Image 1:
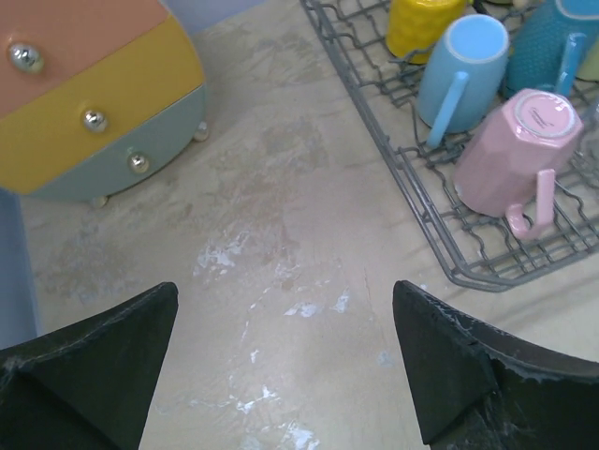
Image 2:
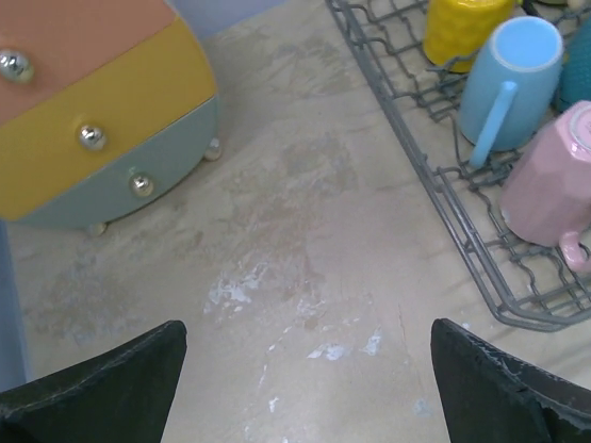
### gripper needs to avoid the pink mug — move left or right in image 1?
left

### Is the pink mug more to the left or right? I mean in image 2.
right

